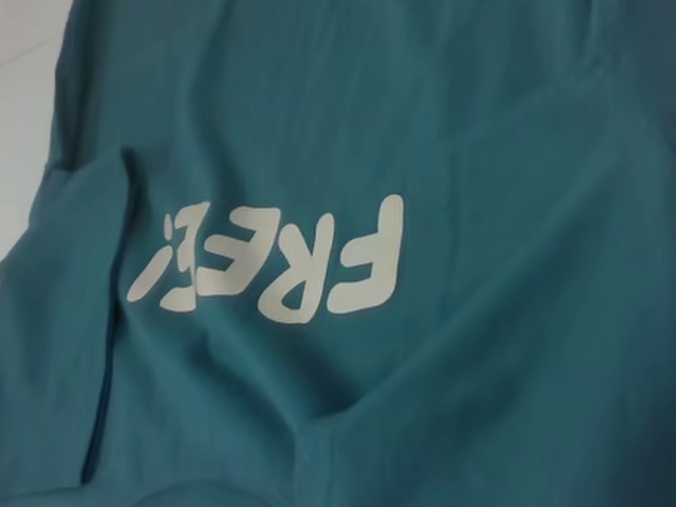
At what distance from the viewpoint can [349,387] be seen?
0.329m

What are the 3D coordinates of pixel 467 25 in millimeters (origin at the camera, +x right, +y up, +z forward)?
(52, 91, 363)

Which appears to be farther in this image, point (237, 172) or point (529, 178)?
point (237, 172)

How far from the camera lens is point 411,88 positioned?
1.220 ft

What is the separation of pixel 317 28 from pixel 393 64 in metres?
0.066

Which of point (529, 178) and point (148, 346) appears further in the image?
point (148, 346)

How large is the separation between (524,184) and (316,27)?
0.555 ft

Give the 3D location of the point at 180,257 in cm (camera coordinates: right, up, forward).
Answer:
(-7.7, -0.2, 44.0)

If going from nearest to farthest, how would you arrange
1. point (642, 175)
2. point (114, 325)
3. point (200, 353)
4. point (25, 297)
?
1. point (642, 175)
2. point (200, 353)
3. point (114, 325)
4. point (25, 297)

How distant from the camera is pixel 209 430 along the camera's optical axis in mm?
369

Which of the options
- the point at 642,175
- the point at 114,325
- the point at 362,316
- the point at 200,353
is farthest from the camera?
the point at 114,325

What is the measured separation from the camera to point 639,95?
11.34 inches

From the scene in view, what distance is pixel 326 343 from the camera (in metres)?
0.347

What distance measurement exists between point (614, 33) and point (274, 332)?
17.1 cm

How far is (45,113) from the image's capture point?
0.642 m

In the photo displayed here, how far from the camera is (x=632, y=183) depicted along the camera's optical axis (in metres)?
0.277

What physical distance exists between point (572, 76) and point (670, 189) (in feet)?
0.211

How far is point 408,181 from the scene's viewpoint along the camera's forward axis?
35.2 centimetres

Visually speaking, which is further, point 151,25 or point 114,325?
point 151,25

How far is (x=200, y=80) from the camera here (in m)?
0.497

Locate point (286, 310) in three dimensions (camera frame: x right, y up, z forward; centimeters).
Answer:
(-2.1, -2.4, 37.1)

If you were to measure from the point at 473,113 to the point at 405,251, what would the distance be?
0.191ft

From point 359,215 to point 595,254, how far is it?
113 mm
